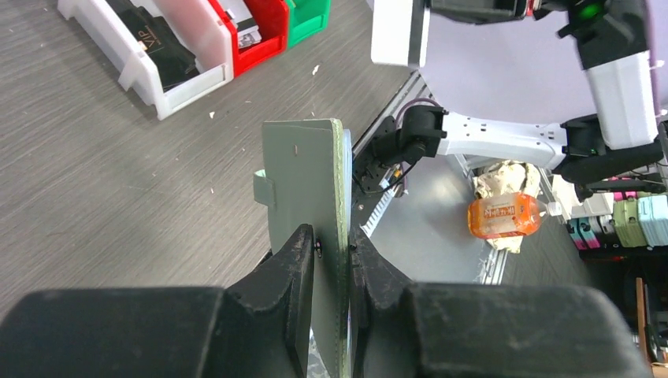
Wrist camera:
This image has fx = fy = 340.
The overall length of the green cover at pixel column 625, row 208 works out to 57.1 cm.
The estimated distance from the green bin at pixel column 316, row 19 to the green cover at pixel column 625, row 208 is 478.3 cm.
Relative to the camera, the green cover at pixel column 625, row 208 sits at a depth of 390.0 cm.
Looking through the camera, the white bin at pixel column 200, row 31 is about 42.6 cm away.
